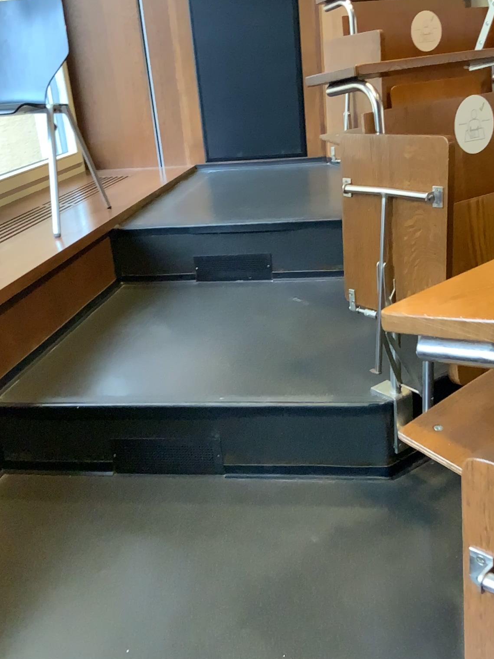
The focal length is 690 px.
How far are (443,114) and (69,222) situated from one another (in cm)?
157

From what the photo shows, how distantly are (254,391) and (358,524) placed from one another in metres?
0.43

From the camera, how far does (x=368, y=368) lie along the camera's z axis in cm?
183

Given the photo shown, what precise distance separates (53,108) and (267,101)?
146 centimetres

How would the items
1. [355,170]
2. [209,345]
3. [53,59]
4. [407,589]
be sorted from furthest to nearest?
[53,59] > [209,345] > [355,170] > [407,589]

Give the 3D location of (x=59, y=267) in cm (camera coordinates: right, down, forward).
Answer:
(-62, -21, 231)

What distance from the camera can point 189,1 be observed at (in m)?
3.54

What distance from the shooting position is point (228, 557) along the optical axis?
5.07 feet

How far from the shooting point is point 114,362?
2073 millimetres

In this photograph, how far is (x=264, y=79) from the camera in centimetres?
363

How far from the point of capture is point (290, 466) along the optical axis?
1.81m

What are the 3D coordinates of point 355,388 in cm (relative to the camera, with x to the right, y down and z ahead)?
(28, 15, 178)

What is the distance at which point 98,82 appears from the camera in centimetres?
380

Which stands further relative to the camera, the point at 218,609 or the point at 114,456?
the point at 114,456

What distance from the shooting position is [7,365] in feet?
6.60

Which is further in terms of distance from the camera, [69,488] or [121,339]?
[121,339]

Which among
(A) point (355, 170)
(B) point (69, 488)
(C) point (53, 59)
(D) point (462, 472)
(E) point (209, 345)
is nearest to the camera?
(D) point (462, 472)

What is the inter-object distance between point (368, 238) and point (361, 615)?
80 centimetres

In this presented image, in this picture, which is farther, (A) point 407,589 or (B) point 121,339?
(B) point 121,339

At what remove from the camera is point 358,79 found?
2.24m

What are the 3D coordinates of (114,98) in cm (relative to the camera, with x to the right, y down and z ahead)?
(-73, -127, 380)

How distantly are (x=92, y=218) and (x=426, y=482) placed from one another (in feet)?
5.61

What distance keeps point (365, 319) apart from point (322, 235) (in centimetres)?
69
